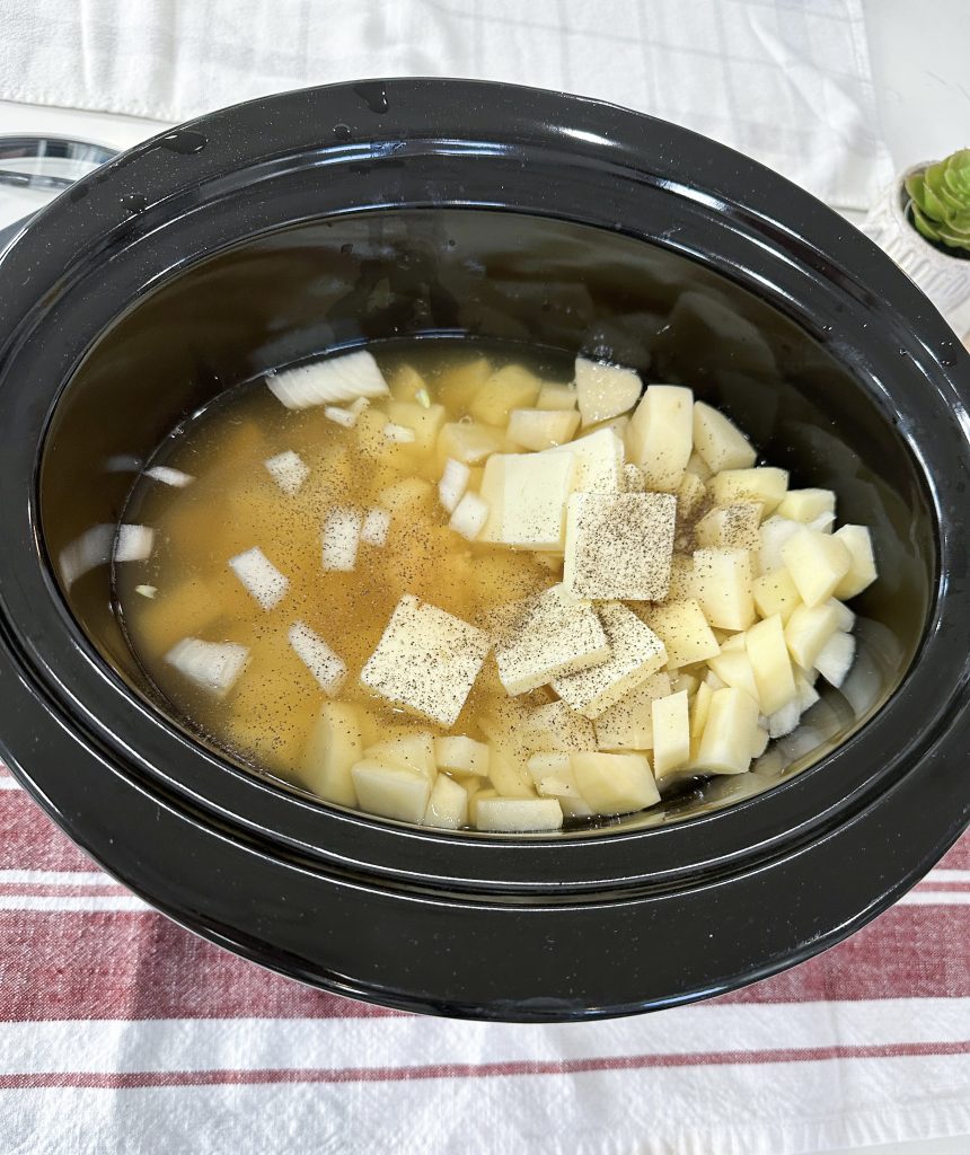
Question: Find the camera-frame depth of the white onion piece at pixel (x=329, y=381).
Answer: roughly 19.0 inches

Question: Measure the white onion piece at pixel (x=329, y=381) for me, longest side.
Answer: roughly 1.5 inches

